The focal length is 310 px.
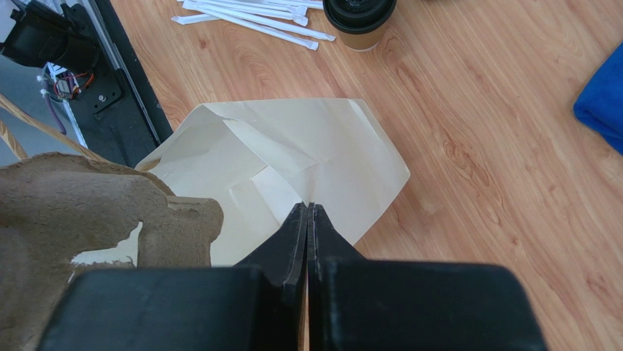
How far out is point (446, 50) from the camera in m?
0.44

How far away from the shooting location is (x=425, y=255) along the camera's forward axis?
0.44 metres

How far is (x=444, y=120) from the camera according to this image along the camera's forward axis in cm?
43.9

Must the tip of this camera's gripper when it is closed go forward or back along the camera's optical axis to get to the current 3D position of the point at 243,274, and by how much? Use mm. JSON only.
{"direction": "back", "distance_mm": 115}

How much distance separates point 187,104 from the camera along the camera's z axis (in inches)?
20.51

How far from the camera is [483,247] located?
422 mm

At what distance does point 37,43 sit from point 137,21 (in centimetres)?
15.8

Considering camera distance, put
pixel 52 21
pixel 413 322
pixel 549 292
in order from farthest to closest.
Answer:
pixel 52 21 > pixel 549 292 > pixel 413 322

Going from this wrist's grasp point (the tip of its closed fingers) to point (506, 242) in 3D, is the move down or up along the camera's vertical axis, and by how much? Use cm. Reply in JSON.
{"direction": "down", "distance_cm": 7.3}

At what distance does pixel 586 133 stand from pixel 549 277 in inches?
7.57

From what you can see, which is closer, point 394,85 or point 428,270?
point 428,270

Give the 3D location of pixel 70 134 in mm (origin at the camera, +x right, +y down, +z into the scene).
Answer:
(-426, -72, 559)

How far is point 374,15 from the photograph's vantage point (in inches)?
14.42

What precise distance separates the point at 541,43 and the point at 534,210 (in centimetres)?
22.5

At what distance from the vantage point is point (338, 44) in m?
0.47

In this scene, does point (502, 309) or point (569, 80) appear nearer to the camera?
point (502, 309)

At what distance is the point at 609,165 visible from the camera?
39.7 centimetres

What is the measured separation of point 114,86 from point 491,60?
1.967 ft

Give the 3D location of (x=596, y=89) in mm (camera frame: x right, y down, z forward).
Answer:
(354, -103, 381)

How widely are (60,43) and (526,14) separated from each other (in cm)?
67.5

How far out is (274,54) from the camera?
0.49 metres

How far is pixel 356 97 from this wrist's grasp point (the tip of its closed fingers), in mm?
349

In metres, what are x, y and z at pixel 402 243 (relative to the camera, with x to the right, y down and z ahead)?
(0.134, 0.098, 0.444)

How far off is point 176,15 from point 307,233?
0.56 metres

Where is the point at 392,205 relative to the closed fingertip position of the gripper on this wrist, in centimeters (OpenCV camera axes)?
(12.2, 2.7, 29.9)

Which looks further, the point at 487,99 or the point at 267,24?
the point at 267,24

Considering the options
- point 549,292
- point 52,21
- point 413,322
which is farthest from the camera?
point 52,21
